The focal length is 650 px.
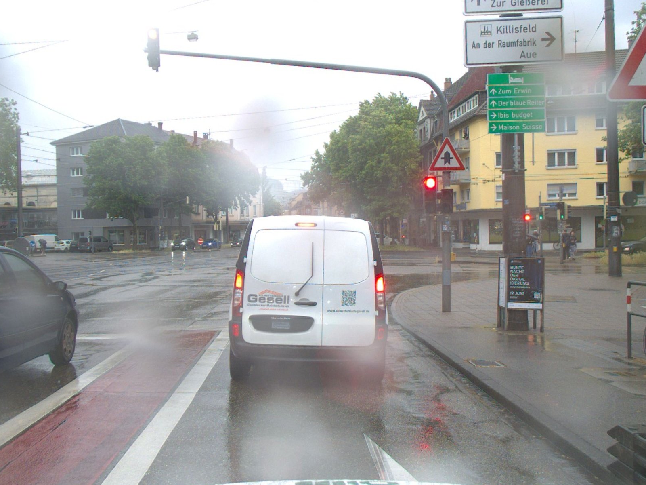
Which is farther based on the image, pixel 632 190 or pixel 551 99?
pixel 632 190

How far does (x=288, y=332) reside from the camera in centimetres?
677

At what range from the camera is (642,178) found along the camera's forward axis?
2148 inches

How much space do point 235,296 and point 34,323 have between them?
7.01 ft

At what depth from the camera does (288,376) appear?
6.74 meters

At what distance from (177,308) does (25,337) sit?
1.60m

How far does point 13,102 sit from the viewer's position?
75775 millimetres

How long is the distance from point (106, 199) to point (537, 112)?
2874 inches

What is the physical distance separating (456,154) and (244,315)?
924 centimetres

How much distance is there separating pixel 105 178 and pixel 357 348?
2953 inches

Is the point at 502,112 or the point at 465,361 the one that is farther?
the point at 502,112

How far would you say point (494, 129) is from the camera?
11.4 meters

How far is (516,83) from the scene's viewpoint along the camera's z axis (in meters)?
11.5

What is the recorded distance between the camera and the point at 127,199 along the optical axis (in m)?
78.5

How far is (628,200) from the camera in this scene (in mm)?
54876

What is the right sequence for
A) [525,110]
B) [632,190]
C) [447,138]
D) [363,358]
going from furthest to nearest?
[632,190] > [447,138] > [525,110] > [363,358]

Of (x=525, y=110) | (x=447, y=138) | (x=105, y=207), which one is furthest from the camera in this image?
(x=105, y=207)

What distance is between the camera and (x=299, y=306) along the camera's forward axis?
6.82 m

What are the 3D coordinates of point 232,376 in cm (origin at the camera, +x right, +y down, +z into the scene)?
(-93, 131, 672)

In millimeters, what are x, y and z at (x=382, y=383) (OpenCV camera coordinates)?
(621, 1392, 6781)

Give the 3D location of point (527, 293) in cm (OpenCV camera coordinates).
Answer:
(362, 86, 1162)

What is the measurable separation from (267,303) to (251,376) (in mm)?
721

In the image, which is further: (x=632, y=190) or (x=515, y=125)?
(x=632, y=190)
